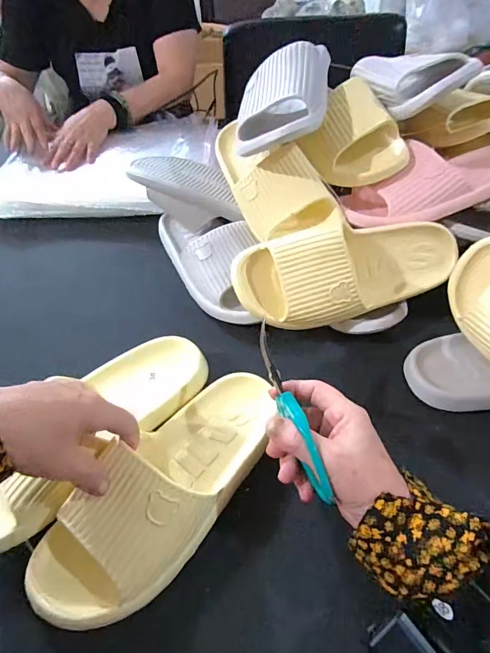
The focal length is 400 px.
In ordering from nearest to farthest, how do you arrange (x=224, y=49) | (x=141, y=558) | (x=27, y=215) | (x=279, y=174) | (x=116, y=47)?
(x=141, y=558) → (x=279, y=174) → (x=27, y=215) → (x=116, y=47) → (x=224, y=49)

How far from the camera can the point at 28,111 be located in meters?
0.818

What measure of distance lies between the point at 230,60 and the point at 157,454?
3.710 ft

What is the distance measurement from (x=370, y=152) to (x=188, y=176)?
0.249 metres

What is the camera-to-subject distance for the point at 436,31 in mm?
2108

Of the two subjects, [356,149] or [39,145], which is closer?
[356,149]

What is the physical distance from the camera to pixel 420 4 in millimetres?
2114

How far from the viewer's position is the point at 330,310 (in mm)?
425

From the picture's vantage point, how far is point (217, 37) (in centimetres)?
104.2

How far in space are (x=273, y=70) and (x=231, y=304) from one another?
28.3 cm

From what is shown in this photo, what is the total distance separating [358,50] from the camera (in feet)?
3.636

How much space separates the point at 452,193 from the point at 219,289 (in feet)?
0.983

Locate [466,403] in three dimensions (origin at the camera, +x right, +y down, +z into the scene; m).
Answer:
(0.227, 0.079, 0.405)

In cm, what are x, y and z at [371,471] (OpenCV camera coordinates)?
(8.8, 10.0, 27.4)

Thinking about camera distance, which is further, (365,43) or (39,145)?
(365,43)

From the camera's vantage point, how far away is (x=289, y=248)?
41.8 cm

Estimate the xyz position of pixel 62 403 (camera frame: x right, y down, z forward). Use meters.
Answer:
(-0.123, 0.052, 0.268)

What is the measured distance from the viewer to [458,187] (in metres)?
0.467

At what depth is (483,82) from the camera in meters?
0.551

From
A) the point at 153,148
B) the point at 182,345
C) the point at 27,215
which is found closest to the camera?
the point at 182,345

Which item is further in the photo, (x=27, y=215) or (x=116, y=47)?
(x=116, y=47)

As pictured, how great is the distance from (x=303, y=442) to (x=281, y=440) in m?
0.018

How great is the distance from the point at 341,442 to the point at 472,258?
10.07 inches
